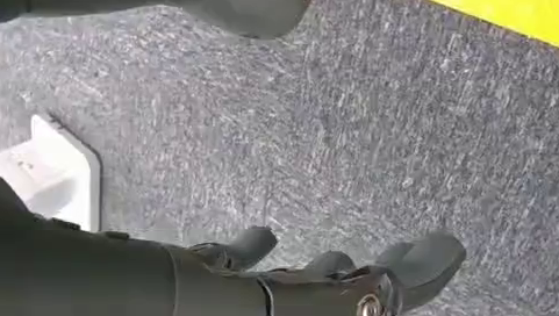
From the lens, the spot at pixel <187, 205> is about 106.2 centimetres away.
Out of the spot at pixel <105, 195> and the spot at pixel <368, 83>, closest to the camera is the spot at pixel <368, 83>.
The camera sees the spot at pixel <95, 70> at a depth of 113.1 centimetres.
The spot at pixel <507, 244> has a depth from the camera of 63.1 centimetres.
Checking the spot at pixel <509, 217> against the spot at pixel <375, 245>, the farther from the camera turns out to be the spot at pixel <375, 245>.
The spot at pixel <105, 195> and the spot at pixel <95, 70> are 31.5 centimetres apart.
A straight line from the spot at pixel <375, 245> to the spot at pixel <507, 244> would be 20.8 centimetres long.
